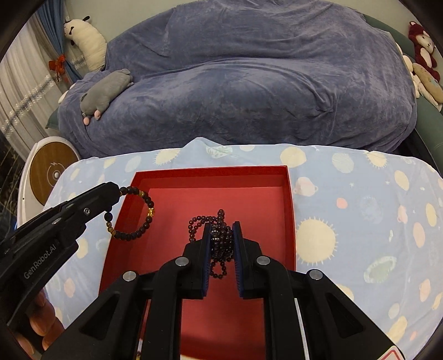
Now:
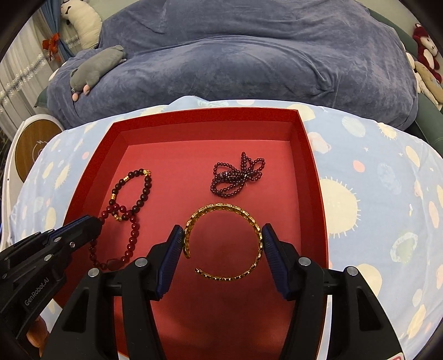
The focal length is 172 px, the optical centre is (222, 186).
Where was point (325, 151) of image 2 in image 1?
[311, 193]
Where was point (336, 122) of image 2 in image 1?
[326, 161]
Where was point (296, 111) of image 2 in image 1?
[285, 167]
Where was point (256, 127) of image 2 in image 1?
[254, 179]
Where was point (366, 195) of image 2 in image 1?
[345, 228]
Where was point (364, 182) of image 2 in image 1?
[345, 217]
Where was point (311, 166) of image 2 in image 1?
[291, 218]
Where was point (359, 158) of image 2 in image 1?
[343, 195]
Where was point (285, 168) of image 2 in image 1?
[277, 212]
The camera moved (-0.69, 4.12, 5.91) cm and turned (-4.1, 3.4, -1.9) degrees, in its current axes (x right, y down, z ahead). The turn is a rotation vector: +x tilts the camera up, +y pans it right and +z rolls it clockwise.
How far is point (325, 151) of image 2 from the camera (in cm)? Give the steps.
Match in image 1: (311, 193)
Lens distortion: too large to triangulate
Depth ≈ 18.2 cm
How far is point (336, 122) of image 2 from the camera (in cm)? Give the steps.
Match in image 1: (326, 161)
Lens distortion: too large to triangulate
Depth ≈ 20.8 cm
